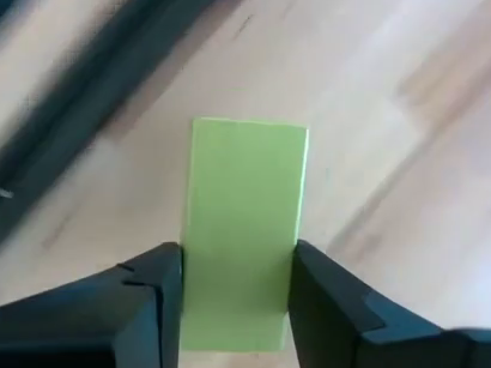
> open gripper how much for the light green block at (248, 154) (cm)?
I'd put it at 2.9 cm.
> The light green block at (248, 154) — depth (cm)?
Roughly 9.9 cm.
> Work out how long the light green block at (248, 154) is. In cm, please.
I'd guess 6.0 cm.
